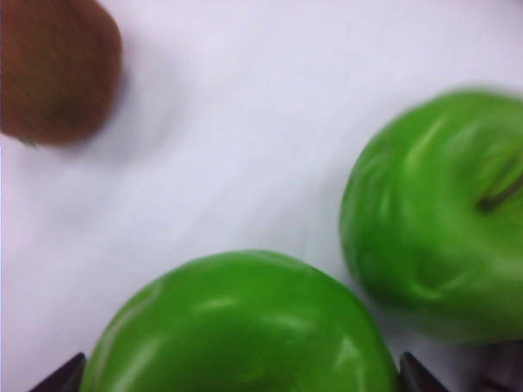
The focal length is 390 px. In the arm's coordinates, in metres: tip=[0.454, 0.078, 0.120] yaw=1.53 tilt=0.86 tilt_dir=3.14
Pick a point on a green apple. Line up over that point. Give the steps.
Green apple: pixel (245, 332)
Spot straight below the gripper: (244, 357)
Error right in the image ~ 0.003 m
Error up in the image ~ 0.006 m
Image right, in the arm's axes = (cos(yaw), sin(yaw)) = (cos(1.53), sin(1.53)) = (0.041, 0.999)
Image up, in the arm's axes = (-sin(yaw), cos(yaw)) = (-0.999, 0.041)
Move = error right * image right + error up * image up = 0.003 * (0.041, 0.999) + 0.006 * (-0.999, 0.041) = (-0.006, 0.003) m
Target = tip + move = (0.454, 0.078) + (-0.006, 0.003) = (0.448, 0.081) m
Distance to move = sqrt((-0.006)**2 + 0.003**2) = 0.007 m
Lined up before moving (within 0.02 m)? 0.007 < 0.02, so yes
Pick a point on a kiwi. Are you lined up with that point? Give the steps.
Kiwi: pixel (62, 45)
Spot straight below the gripper: (244, 357)
Error right in the image ~ -0.079 m
Error up in the image ~ 0.111 m
Image right, in the arm's axes = (cos(yaw), sin(yaw)) = (cos(1.53), sin(1.53)) = (0.041, 0.999)
Image up, in the arm's axes = (-sin(yaw), cos(yaw)) = (-0.999, 0.041)
Move = error right * image right + error up * image up = -0.079 * (0.041, 0.999) + 0.111 * (-0.999, 0.041) = (-0.114, -0.074) m
Target = tip + move = (0.454, 0.078) + (-0.114, -0.074) = (0.340, 0.004) m
Distance to move = sqrt((-0.114)**2 + (-0.074)**2) = 0.136 m
Lined up (within 0.02 m)? 0.136 >= 0.02, so no
